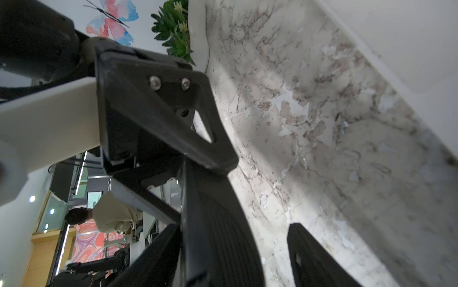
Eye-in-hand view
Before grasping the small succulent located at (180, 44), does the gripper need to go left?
Yes.
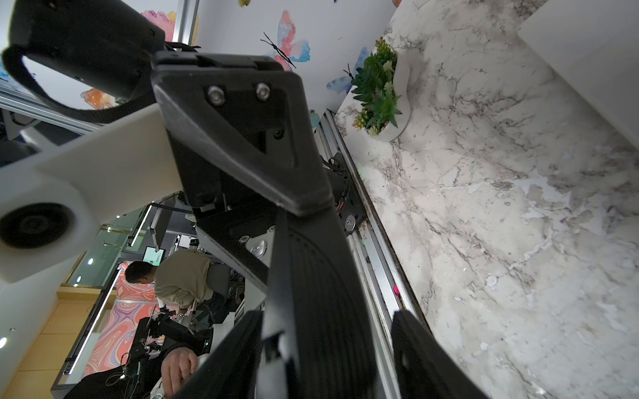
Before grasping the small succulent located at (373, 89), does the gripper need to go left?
No.
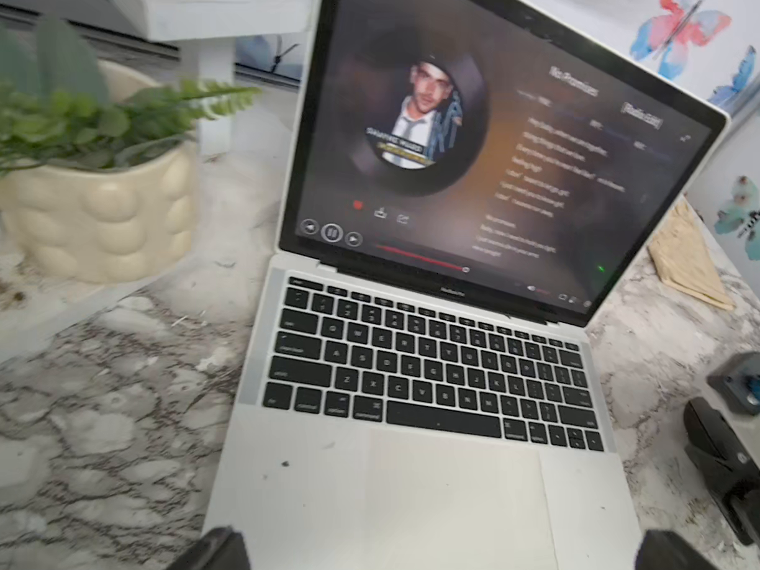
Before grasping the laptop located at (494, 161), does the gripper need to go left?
No.
